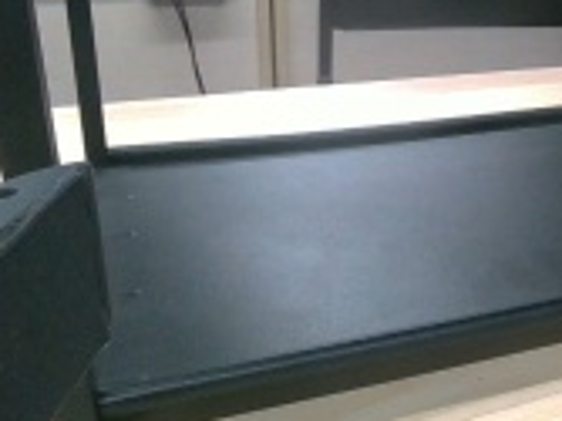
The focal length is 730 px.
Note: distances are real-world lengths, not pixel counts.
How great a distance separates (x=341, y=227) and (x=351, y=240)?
14 millimetres

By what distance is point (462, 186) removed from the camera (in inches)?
12.34

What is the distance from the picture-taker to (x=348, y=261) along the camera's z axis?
257 millimetres

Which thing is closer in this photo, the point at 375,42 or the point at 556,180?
the point at 556,180

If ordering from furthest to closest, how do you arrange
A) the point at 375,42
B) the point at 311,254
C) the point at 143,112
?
the point at 375,42 → the point at 143,112 → the point at 311,254

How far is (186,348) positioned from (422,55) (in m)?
1.474

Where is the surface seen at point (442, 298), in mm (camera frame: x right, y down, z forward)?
(52, 28, 231)

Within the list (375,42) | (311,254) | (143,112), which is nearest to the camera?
(311,254)

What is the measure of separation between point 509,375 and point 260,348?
74 mm

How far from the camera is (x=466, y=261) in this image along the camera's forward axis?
25.4cm

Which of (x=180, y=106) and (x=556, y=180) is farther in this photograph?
(x=180, y=106)

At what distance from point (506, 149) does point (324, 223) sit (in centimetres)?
12.4

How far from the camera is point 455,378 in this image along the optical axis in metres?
0.215

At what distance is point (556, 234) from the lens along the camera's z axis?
0.884ft

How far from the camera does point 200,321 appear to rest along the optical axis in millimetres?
228

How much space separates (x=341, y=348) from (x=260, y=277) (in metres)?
0.057

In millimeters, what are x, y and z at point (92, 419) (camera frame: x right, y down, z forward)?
(-42, 47, 179)

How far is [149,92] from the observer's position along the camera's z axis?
160.4cm

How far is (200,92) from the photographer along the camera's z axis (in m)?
1.630

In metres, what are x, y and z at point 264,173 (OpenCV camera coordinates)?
(-0.007, -0.018, 0.346)

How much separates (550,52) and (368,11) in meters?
0.841

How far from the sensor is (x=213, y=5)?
1562mm
